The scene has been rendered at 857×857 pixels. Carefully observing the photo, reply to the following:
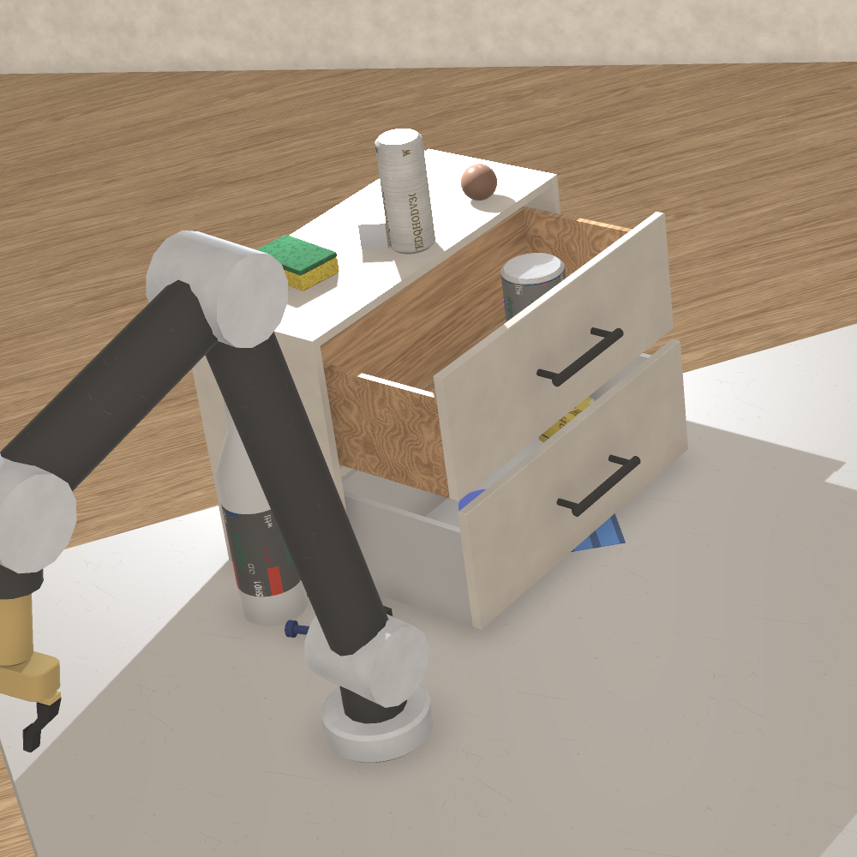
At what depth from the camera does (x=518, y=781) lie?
91.48 inches

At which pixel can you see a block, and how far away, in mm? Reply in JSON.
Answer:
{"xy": [373, 230], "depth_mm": 2625}

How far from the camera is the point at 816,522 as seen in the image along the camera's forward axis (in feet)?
8.735

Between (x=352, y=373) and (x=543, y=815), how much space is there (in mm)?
520

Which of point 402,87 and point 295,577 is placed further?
point 402,87

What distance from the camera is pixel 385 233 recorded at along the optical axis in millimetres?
2624

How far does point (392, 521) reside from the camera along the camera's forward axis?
2.545 metres

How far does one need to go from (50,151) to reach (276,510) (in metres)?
3.787

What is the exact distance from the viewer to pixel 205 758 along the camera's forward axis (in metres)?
2.416

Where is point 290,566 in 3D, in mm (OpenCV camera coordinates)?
(-154, 155, 2588)

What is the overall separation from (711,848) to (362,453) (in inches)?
23.48

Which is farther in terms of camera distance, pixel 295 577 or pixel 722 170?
pixel 722 170

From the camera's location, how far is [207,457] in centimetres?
441.2

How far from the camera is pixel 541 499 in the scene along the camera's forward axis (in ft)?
8.432

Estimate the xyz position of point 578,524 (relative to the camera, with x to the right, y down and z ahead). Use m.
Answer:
(0.172, 0.109, 2.646)

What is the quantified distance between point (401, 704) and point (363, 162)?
10.784 ft

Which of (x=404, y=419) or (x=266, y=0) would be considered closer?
(x=404, y=419)

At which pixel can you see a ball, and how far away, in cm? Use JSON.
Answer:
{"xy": [478, 182], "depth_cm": 268.8}

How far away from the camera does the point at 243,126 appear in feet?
19.101
